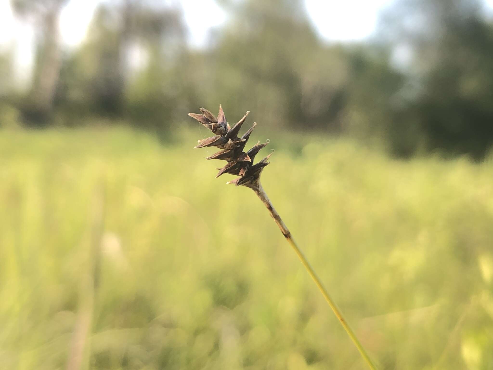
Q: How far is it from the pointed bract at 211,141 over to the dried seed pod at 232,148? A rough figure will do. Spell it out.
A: three millimetres
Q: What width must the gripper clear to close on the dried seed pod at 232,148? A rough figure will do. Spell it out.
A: eight millimetres
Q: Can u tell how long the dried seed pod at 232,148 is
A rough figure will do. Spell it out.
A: thirteen millimetres
